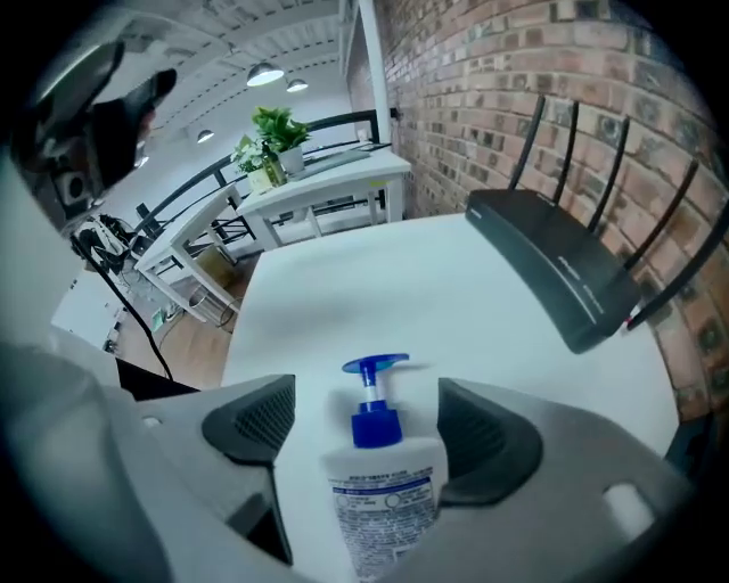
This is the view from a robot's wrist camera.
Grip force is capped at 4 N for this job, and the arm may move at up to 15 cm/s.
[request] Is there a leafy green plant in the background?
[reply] Yes, a leafy green plant stands on a white table in the background.
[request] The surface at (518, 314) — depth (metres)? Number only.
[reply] 0.135
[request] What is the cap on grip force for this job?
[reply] 4 N
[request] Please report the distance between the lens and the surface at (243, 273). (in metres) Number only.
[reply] 1.619
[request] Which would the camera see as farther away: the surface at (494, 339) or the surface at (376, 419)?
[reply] surface at (494, 339)
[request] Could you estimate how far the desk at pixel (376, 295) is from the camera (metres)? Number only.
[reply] 0.175
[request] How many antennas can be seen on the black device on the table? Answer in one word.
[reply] Five
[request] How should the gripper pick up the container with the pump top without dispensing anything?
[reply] Grip it gently around the body and avoid pressing down on the pump.
